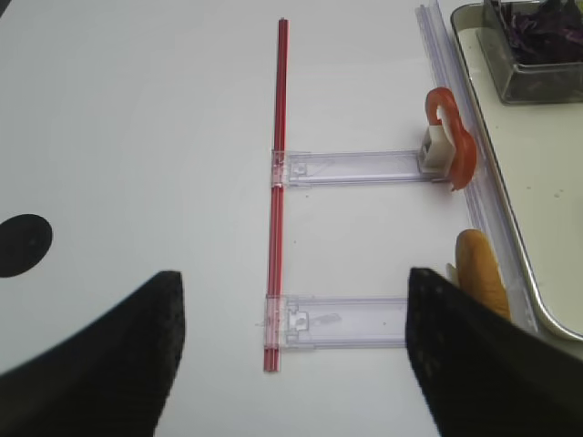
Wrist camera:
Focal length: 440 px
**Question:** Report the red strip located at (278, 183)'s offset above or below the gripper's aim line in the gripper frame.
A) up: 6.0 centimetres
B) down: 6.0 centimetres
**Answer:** B

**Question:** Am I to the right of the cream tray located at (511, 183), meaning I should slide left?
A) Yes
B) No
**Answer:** B

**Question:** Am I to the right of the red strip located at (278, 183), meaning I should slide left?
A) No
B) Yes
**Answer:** B

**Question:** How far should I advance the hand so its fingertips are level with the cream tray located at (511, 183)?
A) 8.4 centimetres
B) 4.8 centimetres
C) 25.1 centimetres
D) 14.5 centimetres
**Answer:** C

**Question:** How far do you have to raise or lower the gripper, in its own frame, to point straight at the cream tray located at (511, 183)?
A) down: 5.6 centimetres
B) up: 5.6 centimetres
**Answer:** A

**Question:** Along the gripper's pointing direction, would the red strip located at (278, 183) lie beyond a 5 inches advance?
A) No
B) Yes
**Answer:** B

